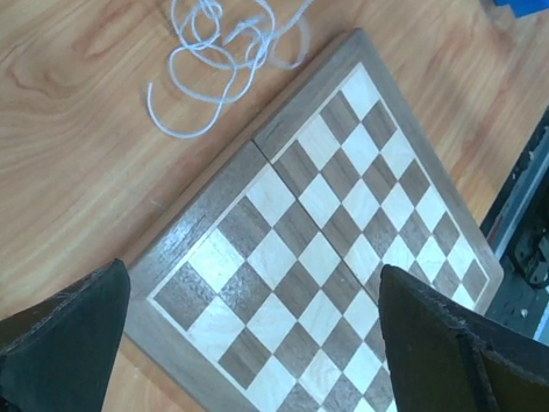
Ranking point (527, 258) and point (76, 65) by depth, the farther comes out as point (527, 258).
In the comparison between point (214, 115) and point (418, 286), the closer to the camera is point (418, 286).
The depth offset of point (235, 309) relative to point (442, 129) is -173 millimetres.
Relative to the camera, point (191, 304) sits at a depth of 305 millimetres.
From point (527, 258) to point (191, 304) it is 418 millimetres.
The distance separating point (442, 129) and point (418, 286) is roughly 406 millimetres.
